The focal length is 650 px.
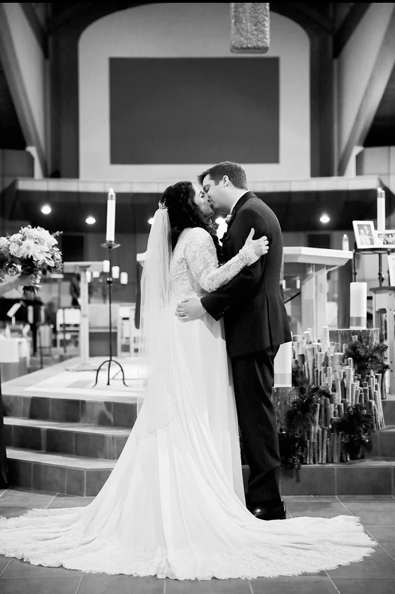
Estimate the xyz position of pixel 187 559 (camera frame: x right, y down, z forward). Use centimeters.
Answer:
(-4, 102, 251)

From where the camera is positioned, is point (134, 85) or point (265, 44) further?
point (134, 85)

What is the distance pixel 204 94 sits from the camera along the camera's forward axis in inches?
567

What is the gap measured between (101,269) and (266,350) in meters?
3.99

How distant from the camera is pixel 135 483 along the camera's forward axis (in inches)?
110

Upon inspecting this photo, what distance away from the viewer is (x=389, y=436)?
3883mm

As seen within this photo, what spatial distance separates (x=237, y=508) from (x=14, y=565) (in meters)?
0.93

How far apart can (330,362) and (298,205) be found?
986 centimetres

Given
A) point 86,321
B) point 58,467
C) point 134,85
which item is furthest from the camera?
point 134,85

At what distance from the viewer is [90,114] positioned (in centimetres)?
1441

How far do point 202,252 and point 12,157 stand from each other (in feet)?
43.1

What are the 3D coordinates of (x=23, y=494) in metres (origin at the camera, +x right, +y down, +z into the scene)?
(-1.01, 1.15, 3.77)

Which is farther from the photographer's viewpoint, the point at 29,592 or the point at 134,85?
the point at 134,85

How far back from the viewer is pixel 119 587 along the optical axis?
233 cm

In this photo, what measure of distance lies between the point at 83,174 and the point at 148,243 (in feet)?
38.7

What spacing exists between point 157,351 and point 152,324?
0.43ft

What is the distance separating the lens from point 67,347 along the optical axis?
14.7 meters

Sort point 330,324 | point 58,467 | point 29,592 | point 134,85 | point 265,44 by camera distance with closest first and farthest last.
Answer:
point 29,592, point 265,44, point 58,467, point 330,324, point 134,85

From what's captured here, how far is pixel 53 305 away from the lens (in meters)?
15.5

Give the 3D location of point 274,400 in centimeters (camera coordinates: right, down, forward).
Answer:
(44, 59, 368)

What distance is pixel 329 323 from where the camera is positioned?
11672 mm

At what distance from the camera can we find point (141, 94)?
14.4m

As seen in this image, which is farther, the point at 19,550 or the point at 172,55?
the point at 172,55
